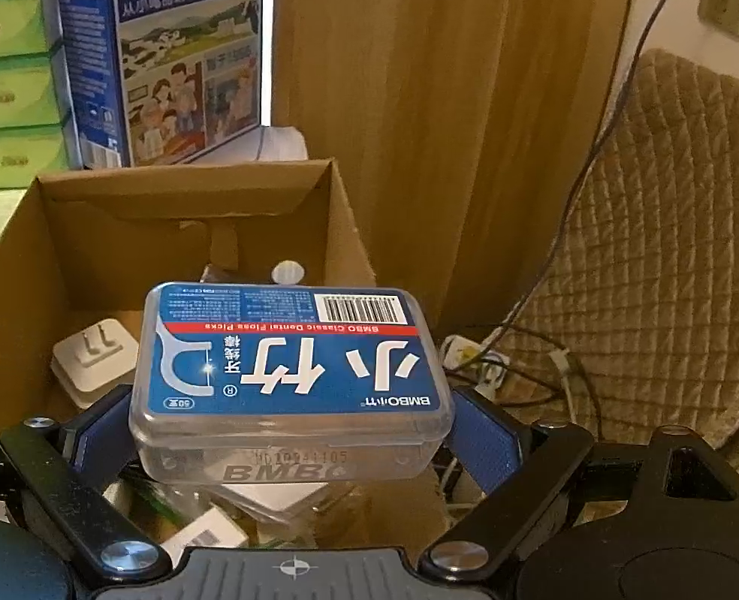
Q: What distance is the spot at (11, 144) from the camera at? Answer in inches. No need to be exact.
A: 19 in
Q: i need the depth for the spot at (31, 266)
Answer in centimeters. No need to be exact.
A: 32 cm
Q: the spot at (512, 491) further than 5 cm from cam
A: yes
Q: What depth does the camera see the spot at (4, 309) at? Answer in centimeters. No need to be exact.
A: 28 cm
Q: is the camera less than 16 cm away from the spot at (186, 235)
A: no
